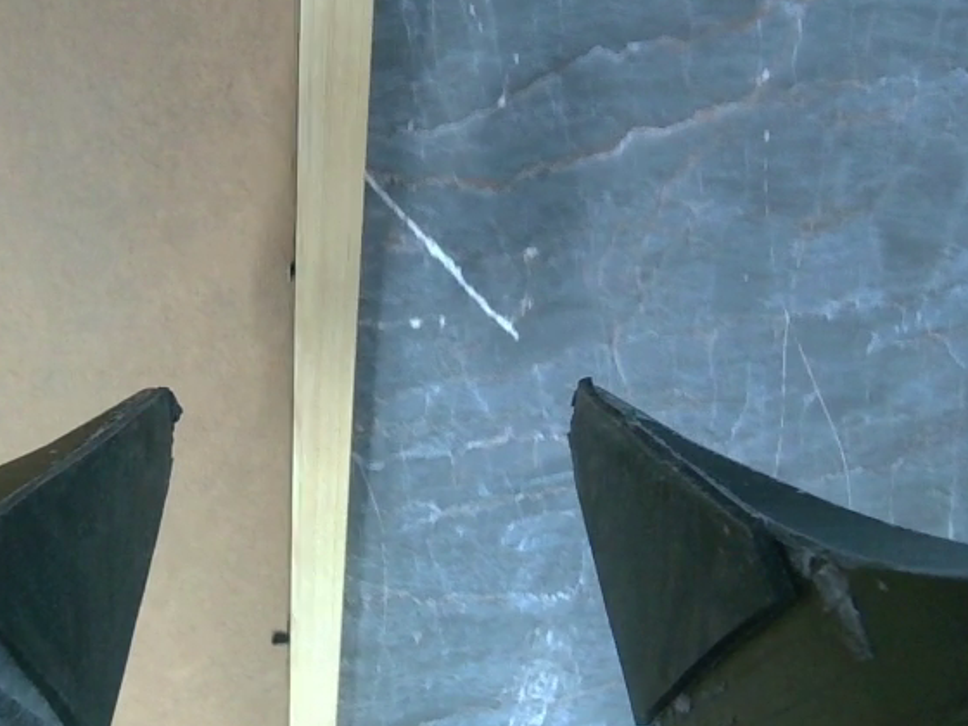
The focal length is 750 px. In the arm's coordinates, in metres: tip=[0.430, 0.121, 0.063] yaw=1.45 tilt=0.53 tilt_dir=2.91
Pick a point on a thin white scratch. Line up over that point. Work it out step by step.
Thin white scratch: at (429, 246)
Going straight down, the gripper lands at: (360, 318)
Offset right in the image ≈ 0.019 m
Offset up in the image ≈ 0.018 m
Image right, in the arm's axes = (cos(yaw), sin(yaw)) = (cos(1.45), sin(1.45)) = (0.121, 0.993)
Image up, in the arm's axes = (-sin(yaw), cos(yaw)) = (-0.993, 0.121)
Move = offset right × image right + offset up × image up = 0.019 × (0.121, 0.993) + 0.018 × (-0.993, 0.121) = (-0.016, 0.021) m
Target = tip + move = (0.430, 0.121) + (-0.016, 0.021) = (0.414, 0.142) m
Distance to move = √((-0.016)² + 0.021²) = 0.026 m
Lined up to begin with (within 0.02 m)? 0.026 ≥ 0.02, so no
